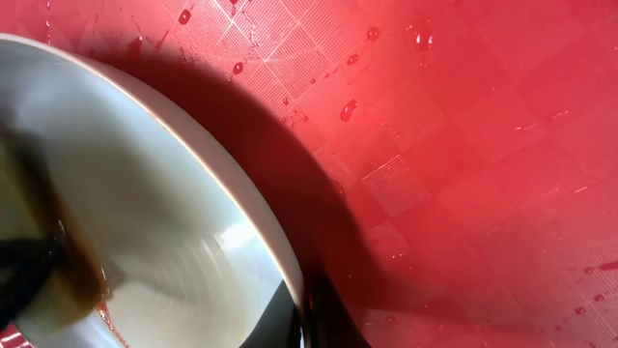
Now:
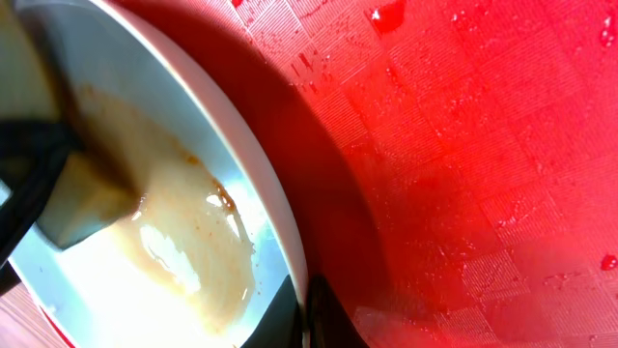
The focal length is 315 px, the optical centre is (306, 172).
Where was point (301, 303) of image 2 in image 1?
on the gripper
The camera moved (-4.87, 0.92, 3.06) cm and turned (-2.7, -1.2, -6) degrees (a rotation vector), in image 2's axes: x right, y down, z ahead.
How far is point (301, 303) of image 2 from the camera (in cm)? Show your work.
Match in image 1: it moves with the camera, so can't triangulate
Depth ≈ 7.9 cm
